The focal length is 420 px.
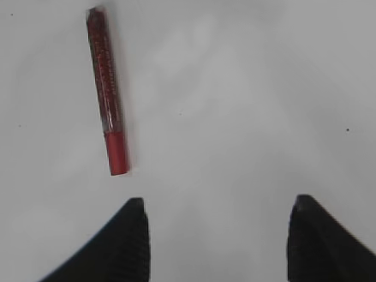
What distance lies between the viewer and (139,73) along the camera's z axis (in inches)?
12.96

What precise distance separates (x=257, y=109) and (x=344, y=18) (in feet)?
0.290

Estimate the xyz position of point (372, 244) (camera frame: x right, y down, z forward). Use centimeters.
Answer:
(12.8, 7.2, 28.8)

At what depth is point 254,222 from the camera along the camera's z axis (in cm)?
31.1

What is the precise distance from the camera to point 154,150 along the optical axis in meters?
0.329

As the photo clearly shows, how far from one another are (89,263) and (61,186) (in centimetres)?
27.9

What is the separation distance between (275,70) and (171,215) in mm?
135

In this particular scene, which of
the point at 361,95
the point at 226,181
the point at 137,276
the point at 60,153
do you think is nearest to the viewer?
the point at 137,276

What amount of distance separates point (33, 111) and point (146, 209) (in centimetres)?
12.4

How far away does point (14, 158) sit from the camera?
0.362 meters

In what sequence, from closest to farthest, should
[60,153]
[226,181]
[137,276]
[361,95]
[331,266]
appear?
[331,266], [137,276], [361,95], [226,181], [60,153]

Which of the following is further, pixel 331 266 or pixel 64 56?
pixel 64 56

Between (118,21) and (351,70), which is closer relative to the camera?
(351,70)

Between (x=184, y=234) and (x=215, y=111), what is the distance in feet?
0.318

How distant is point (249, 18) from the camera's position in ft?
0.995

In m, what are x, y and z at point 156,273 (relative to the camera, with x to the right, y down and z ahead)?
(-0.024, 0.102, 0.334)

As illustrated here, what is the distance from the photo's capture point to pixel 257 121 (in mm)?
306

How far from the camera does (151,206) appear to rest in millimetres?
332

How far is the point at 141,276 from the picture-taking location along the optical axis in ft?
0.357

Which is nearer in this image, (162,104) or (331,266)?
(331,266)

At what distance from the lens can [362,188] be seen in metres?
0.288

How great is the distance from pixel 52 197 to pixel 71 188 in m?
0.019

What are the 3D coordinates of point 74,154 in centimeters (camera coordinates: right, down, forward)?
(-9.0, 1.1, 34.8)
